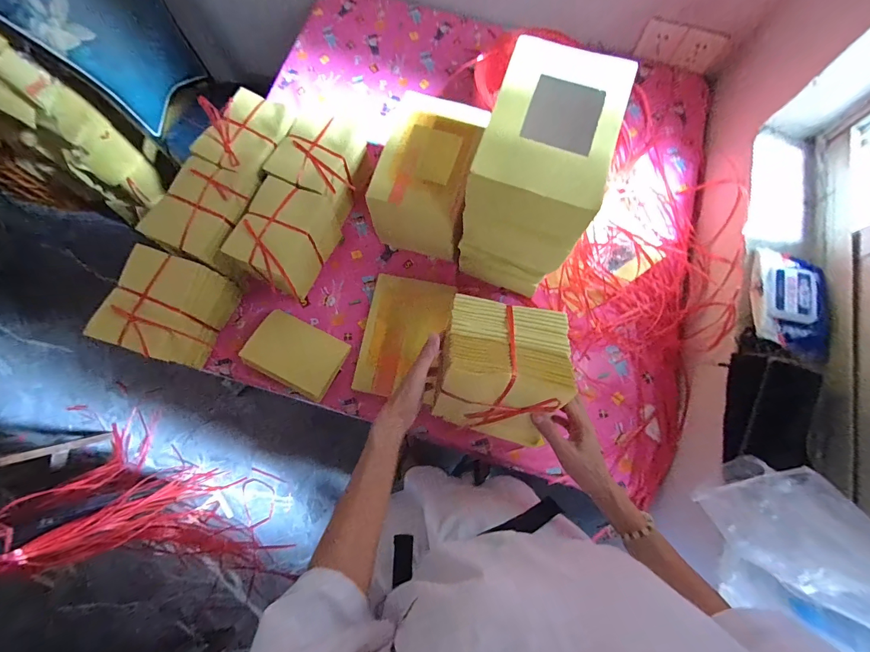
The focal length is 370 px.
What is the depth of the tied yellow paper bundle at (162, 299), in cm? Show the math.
Edge pixels: (111, 290), (216, 342)
Actual span: about 20.1 cm
Span in pixels = sqrt((216 - 111)^2 + (342 - 290)^2) = 117 px
Depth = focal length * actual span / span in pixels = 370 * 20.1 / 117 = 63.6 cm
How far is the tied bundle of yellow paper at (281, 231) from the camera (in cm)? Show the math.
Edge pixels: (316, 193), (264, 279)
Actual span: about 18.8 cm
Span in pixels = sqrt((316 - 264)^2 + (279 - 193)^2) = 100 px
Depth = focal length * actual span / span in pixels = 370 * 18.8 / 100 = 69.6 cm
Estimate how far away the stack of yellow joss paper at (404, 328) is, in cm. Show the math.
Edge pixels: (415, 279), (388, 397)
Actual span: about 23.1 cm
Span in pixels = sqrt((415 - 388)^2 + (397 - 279)^2) = 121 px
Depth = focal length * actual span / span in pixels = 370 * 23.1 / 121 = 70.6 cm
